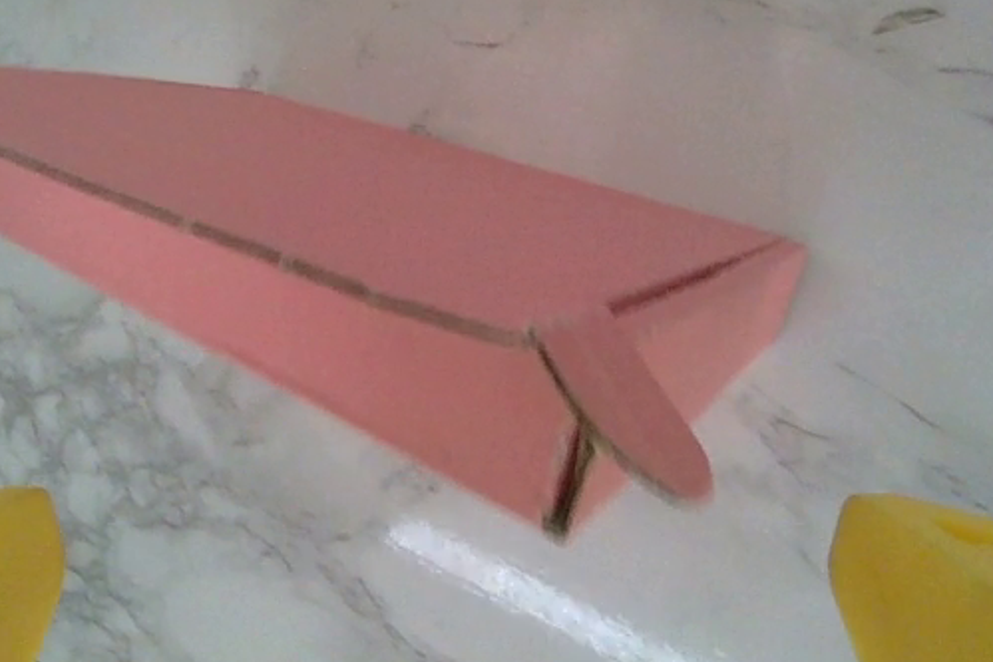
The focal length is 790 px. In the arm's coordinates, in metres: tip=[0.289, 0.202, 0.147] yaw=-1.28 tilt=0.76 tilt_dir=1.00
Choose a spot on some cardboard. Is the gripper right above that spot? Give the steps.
Cardboard: at (528, 327)
Where the gripper would land: (495, 510)
Gap right in the image ≈ 0.010 m
Gap up in the image ≈ 0.024 m
Image right, in the arm's axes = (cos(yaw), sin(yaw)) = (cos(-1.28), sin(-1.28)) = (0.287, -0.958)
Image up, in the arm's axes = (-sin(yaw), cos(yaw)) = (0.958, 0.287)
Move = gap right × image right + gap up × image up = 0.010 × (0.287, -0.958) + 0.024 × (0.958, 0.287) = (0.026, -0.003) m
Target = tip + move = (0.289, 0.202) + (0.026, -0.003) = (0.315, 0.199) m
Length of the move = √(0.026² + (-0.003)²) = 0.026 m
Lined up (within 0.02 m)? 0.026 ≥ 0.02, so no
